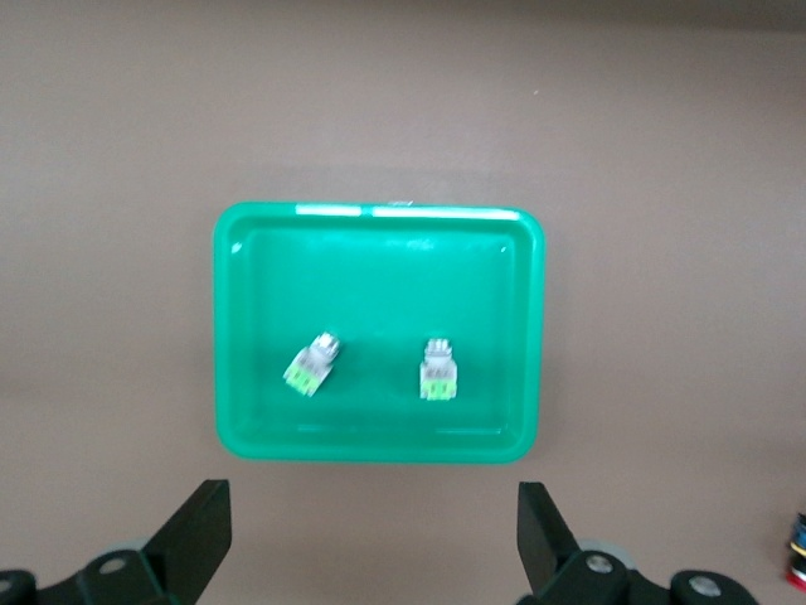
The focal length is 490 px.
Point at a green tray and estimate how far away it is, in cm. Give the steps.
Location: (387, 277)
Endpoints: (214, 329), (540, 336)
Size in the image = sqrt((540 - 214)^2 + (336 - 329)^2) = 326 px
Actual size ≈ 32.9 cm
Depth = focal length * actual size / size in the image = 490 * 32.9 / 326 = 49.5 cm
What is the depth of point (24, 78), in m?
0.493
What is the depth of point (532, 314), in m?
0.493
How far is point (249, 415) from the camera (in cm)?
52.6
